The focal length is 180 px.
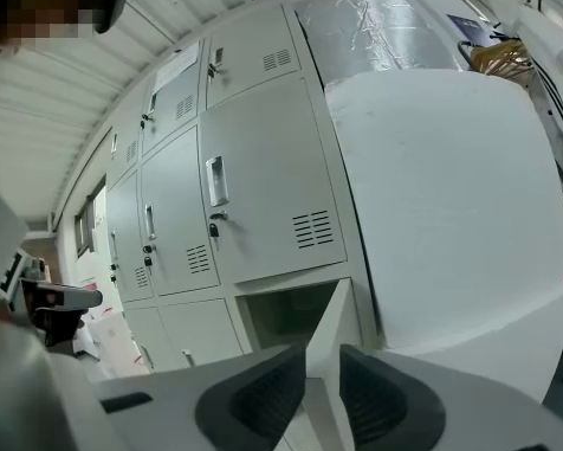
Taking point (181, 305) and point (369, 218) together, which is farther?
point (181, 305)

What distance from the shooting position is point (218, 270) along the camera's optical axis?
40.9 cm

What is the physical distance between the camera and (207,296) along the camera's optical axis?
1.375 ft

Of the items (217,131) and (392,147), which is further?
(217,131)

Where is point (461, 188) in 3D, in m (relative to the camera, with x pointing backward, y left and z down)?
(-0.202, -0.285, -0.075)

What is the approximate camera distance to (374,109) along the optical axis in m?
0.26

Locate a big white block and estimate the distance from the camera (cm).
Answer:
[451, 212], 20.8 cm

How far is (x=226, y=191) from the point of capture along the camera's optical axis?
0.38m

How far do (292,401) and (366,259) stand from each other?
27.9cm

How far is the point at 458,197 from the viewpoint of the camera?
0.668 feet

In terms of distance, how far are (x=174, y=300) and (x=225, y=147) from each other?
16.59 inches

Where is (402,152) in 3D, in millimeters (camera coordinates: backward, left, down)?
(-240, -186, -126)

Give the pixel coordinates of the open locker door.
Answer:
[328, 311]

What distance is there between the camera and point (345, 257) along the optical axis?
1.009ft

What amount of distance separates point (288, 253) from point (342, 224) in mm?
117

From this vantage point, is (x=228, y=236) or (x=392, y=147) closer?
(x=392, y=147)

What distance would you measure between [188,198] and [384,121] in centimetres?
45.7

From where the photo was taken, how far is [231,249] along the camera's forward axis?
372 millimetres

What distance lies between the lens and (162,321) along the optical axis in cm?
49.1
